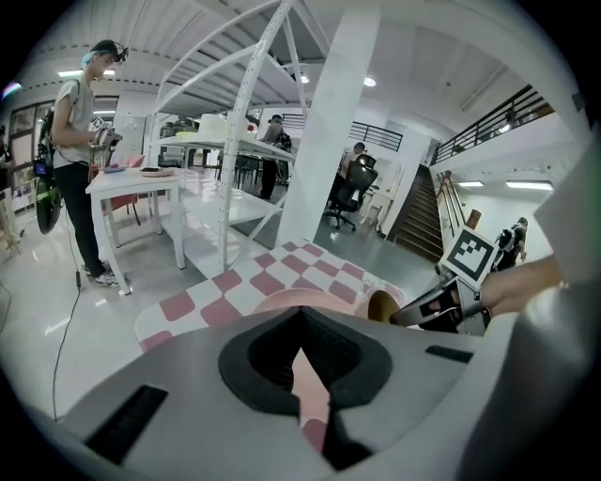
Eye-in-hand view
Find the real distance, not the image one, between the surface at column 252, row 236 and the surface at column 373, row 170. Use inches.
74.6 in
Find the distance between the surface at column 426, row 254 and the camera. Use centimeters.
219.9 cm
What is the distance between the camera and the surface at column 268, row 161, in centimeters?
240.8 cm
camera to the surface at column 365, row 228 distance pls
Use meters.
2.671 m
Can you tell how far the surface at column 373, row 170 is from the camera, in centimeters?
176.9 cm
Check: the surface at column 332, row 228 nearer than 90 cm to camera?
no
